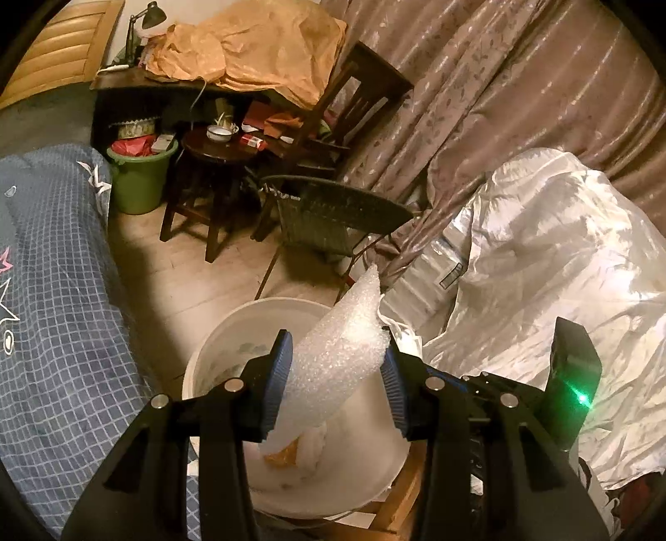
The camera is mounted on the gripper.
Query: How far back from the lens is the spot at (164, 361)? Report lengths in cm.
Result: 61.2
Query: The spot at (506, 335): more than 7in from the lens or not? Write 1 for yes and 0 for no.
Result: 1
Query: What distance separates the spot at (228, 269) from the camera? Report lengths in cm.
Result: 97.9
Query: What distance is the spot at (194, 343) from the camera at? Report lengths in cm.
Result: 70.4
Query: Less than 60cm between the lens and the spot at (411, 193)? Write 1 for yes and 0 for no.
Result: 0
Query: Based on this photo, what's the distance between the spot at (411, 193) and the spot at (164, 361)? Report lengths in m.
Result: 1.158
